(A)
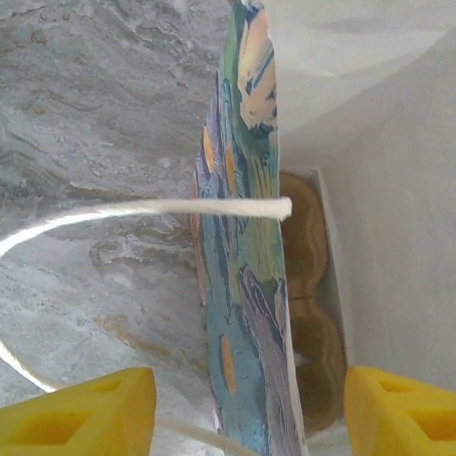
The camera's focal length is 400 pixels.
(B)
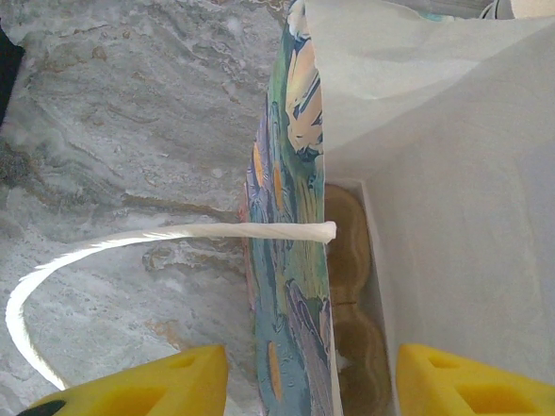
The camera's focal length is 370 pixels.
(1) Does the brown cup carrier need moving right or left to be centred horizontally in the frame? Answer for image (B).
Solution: left
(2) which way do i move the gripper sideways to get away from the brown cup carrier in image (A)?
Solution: left
